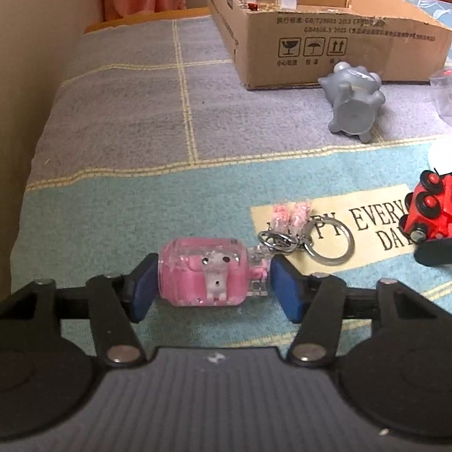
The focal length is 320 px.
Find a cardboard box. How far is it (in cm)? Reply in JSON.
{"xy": [369, 28], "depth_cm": 24.1}
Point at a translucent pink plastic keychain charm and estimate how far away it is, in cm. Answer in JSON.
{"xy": [199, 271], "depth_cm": 13.1}
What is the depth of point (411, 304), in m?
0.076
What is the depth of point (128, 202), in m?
0.194
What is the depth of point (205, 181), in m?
0.207
